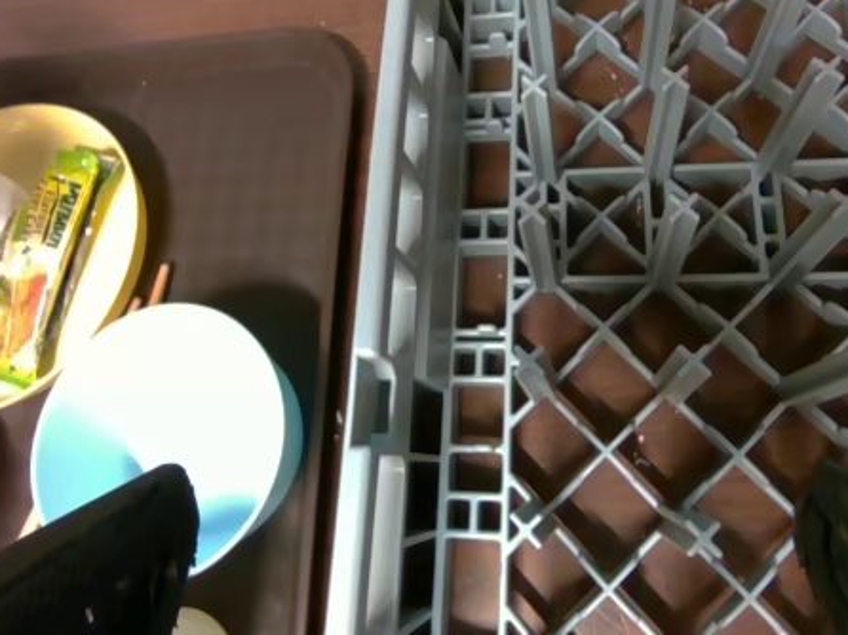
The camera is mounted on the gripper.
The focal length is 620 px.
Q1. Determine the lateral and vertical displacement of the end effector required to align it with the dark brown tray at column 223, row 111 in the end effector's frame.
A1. Adjust 15.9 cm left and 1.6 cm up.

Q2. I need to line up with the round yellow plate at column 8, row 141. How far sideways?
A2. Close to 28.9 cm left.

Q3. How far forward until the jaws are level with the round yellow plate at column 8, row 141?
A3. The round yellow plate at column 8, row 141: 29.6 cm.

